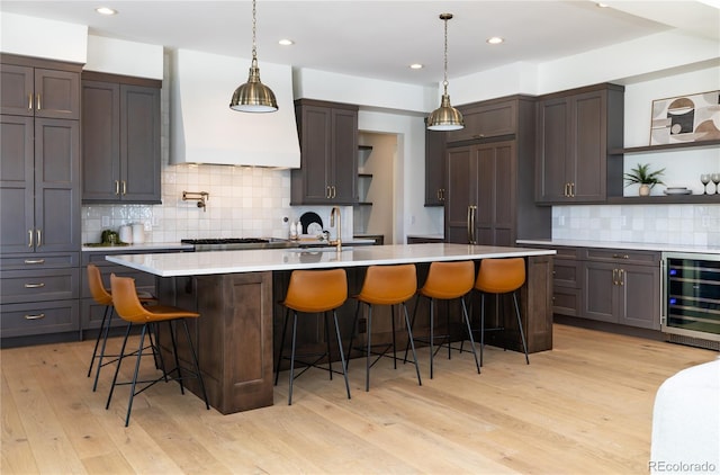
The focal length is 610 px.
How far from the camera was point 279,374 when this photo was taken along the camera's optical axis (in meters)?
4.40

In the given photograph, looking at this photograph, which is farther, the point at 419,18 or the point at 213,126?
the point at 213,126

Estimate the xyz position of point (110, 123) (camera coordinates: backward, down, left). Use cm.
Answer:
(-593, -111, 243)

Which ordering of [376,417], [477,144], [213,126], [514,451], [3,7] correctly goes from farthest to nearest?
[477,144]
[213,126]
[3,7]
[376,417]
[514,451]

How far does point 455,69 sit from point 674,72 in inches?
92.0

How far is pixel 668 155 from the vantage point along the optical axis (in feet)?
20.1

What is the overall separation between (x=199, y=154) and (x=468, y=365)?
3.39 meters

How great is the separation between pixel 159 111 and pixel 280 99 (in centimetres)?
137

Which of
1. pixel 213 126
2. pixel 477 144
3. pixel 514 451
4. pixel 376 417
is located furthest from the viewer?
pixel 477 144

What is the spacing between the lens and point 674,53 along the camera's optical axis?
571cm

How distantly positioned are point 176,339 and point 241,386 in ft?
2.84

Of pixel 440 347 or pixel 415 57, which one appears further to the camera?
pixel 415 57

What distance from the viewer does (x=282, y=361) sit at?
14.6 feet

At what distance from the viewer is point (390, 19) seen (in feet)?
17.6

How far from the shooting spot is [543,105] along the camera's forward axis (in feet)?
22.9

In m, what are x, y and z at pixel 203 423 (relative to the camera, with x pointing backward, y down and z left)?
(-3.39, 1.04, 0.87)

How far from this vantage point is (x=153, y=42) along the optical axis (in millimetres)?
6020

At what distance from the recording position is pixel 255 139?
659 cm

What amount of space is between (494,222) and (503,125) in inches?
44.6

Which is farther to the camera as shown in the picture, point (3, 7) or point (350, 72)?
point (350, 72)

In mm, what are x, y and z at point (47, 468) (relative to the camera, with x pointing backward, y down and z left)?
(-2795, 1061, 1433)

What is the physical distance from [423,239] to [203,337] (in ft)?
15.8

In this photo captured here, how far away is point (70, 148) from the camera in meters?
5.46
